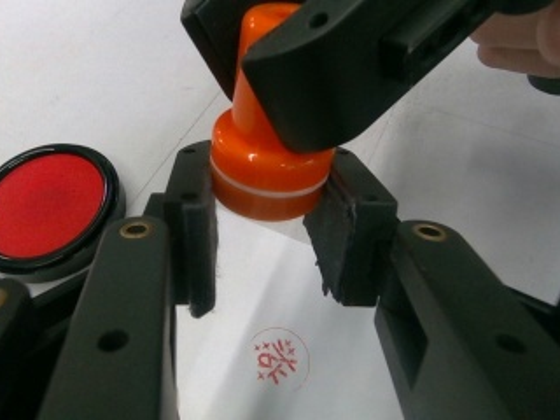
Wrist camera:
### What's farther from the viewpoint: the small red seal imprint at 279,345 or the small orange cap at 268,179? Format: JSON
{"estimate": "small red seal imprint"}

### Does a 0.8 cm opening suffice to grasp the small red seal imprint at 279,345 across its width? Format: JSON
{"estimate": false}

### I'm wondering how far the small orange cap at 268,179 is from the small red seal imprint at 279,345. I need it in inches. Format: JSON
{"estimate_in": 3.3}

